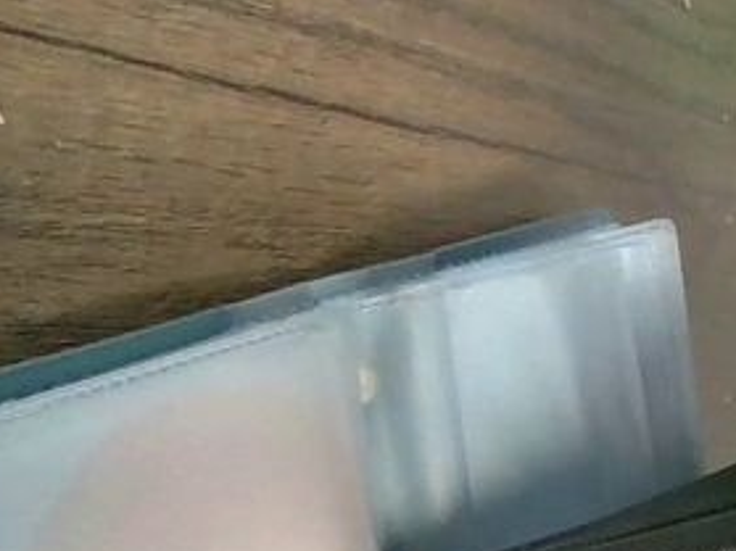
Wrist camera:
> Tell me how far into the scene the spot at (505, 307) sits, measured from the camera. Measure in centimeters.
15.5 cm
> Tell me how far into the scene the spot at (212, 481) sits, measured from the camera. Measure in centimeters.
11.6 cm
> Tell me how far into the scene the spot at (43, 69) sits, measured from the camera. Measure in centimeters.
12.2 cm
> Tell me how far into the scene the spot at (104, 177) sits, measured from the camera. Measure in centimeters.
12.6 cm
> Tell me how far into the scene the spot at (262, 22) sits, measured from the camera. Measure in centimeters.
14.8 cm
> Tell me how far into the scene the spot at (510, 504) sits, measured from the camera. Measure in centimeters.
15.6 cm
